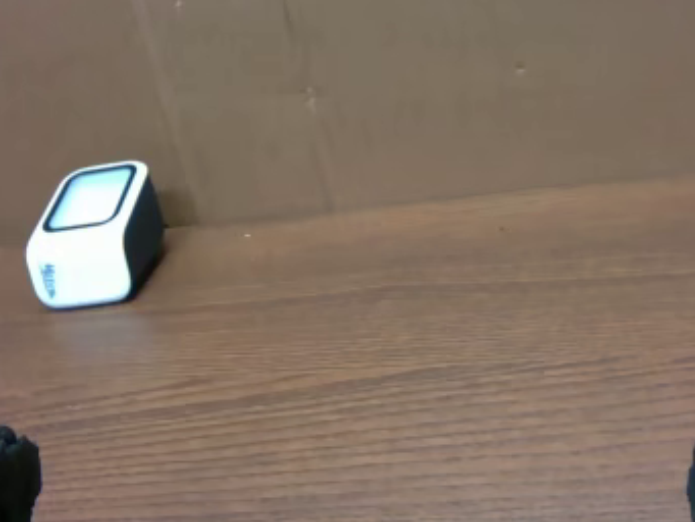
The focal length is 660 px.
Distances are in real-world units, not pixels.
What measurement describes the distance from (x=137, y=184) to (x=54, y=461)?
270mm

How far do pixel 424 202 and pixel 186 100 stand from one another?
0.252 m

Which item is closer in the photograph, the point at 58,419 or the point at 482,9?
the point at 58,419

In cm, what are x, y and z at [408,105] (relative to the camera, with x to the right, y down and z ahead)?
(5.7, -14.4, 59.9)

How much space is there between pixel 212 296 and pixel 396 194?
0.674 ft

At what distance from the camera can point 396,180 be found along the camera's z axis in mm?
639

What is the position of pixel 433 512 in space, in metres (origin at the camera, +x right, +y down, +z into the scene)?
(0.041, 0.119, 0.319)

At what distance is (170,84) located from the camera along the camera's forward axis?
639 millimetres

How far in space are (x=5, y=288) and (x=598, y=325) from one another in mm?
548

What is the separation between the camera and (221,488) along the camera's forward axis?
14.27 inches

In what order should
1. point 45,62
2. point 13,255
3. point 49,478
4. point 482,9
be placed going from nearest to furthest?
1. point 49,478
2. point 482,9
3. point 45,62
4. point 13,255

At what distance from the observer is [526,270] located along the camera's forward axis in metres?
0.492

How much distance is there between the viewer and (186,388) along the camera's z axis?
0.450 metres

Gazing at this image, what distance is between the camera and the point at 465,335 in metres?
0.435

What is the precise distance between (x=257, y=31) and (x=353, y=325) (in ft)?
0.962

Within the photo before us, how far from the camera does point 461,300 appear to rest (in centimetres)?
47.4

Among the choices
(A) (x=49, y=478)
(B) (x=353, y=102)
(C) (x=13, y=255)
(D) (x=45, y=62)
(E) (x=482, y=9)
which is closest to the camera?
(A) (x=49, y=478)

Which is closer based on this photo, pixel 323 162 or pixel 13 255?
pixel 323 162

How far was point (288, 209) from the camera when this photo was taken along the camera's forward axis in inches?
26.70

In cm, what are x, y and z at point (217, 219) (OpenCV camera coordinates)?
(-13.6, -4.5, 70.3)

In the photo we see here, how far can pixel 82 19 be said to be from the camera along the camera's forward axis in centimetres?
62.5

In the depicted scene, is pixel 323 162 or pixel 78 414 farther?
pixel 323 162

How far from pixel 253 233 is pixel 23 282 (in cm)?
23.2
